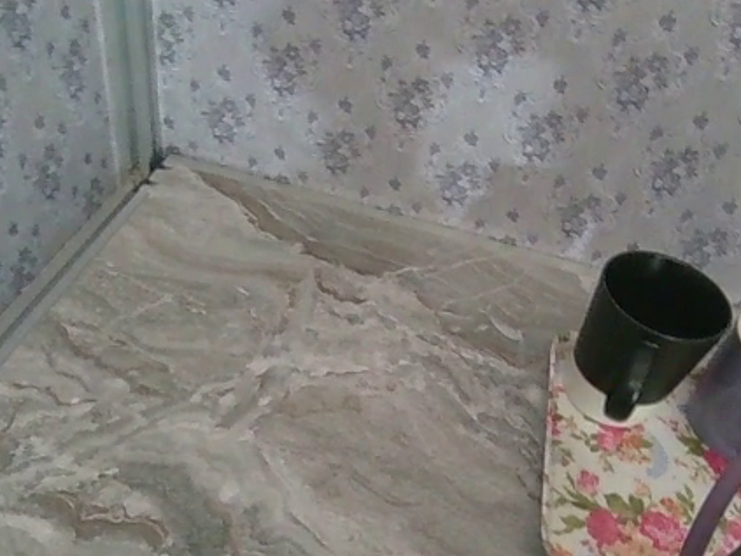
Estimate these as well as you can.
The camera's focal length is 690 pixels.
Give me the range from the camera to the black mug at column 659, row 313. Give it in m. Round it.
0.49 m.

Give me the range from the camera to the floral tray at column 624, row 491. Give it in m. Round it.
0.46 m.

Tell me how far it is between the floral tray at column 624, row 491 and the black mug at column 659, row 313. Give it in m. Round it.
0.13 m.

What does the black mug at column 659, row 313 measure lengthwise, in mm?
126 mm.

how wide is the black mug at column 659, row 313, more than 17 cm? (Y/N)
N.

